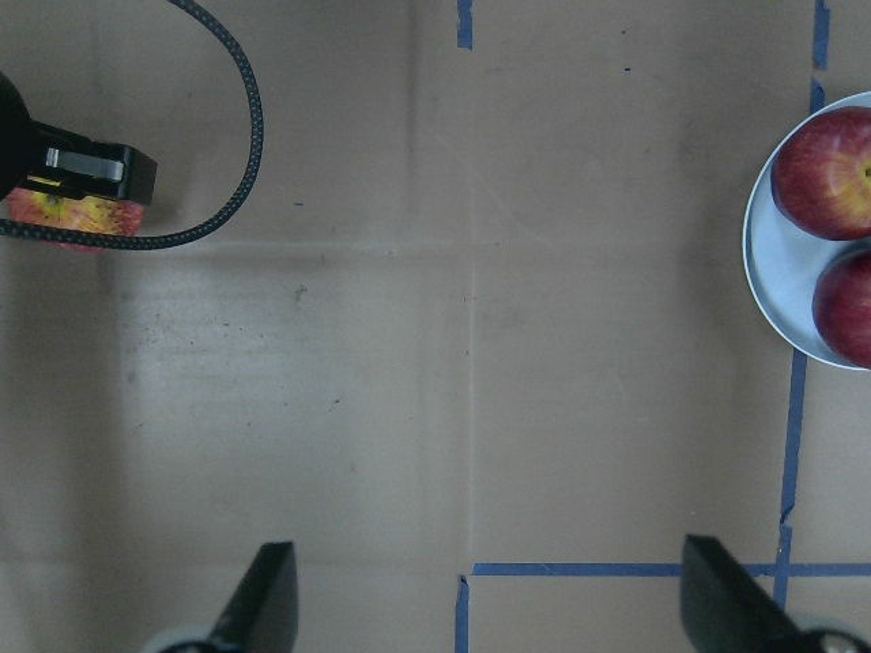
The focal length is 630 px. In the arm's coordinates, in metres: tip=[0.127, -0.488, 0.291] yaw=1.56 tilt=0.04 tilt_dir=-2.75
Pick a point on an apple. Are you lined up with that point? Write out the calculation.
Apple: pixel (821, 173)
Going straight down, the gripper lands at: (464, 380)
Gap right in the image ~ 0.205 m
Gap up in the image ~ 0.127 m
Image right, in the arm's axes = (cos(yaw), sin(yaw)) = (cos(1.56), sin(1.56)) = (0.011, 1.000)
Image up, in the arm's axes = (-sin(yaw), cos(yaw)) = (-1.000, 0.011)
Move = gap right * image right + gap up * image up = 0.205 * (0.011, 1.000) + 0.127 * (-1.000, 0.011) = (-0.125, 0.206) m
New position = tip + move = (0.127, -0.488) + (-0.125, 0.206) = (0.002, -0.282) m
Distance to move = sqrt((-0.125)**2 + 0.206**2) = 0.241 m
Lined up (within 0.02 m)? 0.241 >= 0.02, so no
